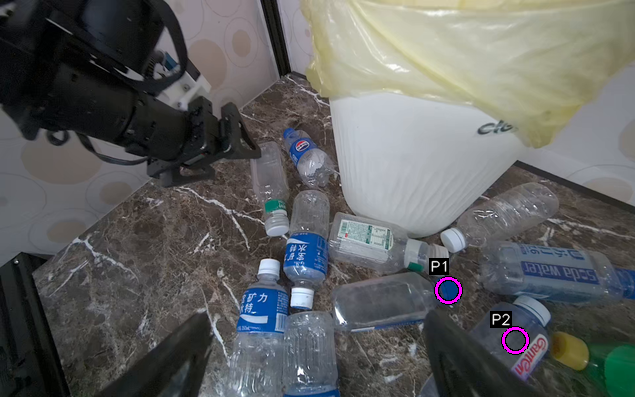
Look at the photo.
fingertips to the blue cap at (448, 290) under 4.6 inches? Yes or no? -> no
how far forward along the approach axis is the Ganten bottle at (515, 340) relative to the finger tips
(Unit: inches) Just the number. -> 3.3
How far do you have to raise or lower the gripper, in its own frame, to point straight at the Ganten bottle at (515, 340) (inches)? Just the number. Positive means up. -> -5.9
